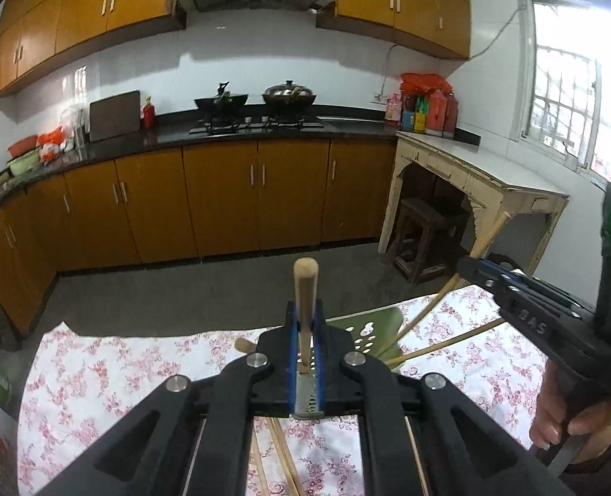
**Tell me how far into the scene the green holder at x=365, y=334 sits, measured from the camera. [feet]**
1.0 ft

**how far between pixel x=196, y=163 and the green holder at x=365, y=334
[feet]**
3.9 ft

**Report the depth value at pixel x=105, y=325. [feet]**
3.3 ft

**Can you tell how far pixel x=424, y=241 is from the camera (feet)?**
4.0 ft

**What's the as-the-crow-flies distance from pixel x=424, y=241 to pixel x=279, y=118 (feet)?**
3.4 ft

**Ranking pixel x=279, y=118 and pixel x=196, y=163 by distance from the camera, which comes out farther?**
pixel x=279, y=118

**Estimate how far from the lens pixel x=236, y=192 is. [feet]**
4.3 ft

